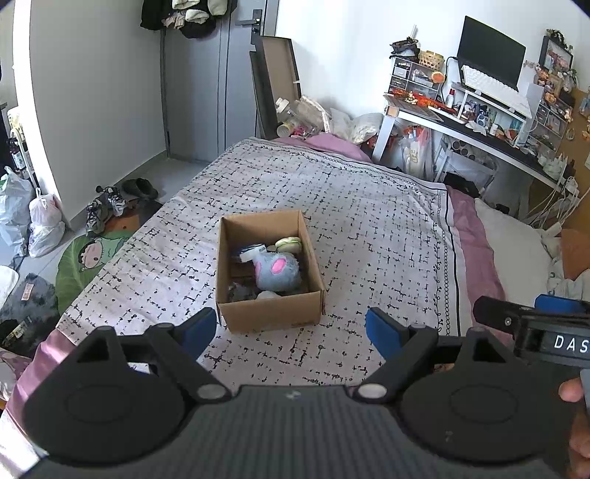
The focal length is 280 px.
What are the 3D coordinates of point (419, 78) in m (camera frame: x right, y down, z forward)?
(0.550, -0.725, 0.931)

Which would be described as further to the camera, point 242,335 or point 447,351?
point 242,335

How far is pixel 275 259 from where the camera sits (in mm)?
434

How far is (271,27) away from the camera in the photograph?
3.511 feet

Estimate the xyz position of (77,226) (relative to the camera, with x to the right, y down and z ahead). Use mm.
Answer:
(-1164, -105, 1156)

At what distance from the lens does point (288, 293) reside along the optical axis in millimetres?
461

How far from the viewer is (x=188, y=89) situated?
1.433m

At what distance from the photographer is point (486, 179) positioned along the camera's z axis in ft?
3.461

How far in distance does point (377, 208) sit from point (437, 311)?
32.4cm

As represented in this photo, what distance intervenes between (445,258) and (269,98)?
0.885 metres

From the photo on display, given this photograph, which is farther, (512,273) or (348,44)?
(348,44)

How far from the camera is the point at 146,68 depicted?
4.102 ft

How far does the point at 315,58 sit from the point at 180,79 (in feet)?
2.845

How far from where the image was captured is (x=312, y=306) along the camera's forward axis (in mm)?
395

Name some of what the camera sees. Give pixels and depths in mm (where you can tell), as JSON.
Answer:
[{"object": "cluttered desk", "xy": [479, 121]}, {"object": "pink ear", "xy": [276, 270], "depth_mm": 429}, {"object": "patterned bedspread", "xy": [368, 228], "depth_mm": 640}, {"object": "open cardboard box", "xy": [269, 313], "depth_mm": 390}]

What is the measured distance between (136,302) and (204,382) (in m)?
0.468

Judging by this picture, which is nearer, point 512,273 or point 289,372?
point 289,372

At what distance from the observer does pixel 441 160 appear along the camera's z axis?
1.253 metres
